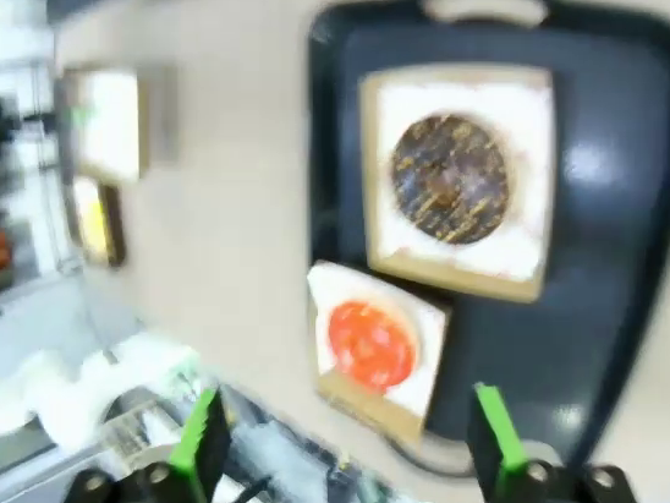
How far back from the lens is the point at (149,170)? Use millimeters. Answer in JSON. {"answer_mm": 607}
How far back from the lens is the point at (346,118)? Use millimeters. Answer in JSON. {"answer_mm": 359}
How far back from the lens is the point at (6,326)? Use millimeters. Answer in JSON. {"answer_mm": 3531}
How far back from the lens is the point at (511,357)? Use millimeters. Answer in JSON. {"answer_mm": 325}
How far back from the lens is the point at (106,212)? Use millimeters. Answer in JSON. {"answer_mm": 703}
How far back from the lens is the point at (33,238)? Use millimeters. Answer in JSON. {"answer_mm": 3582}
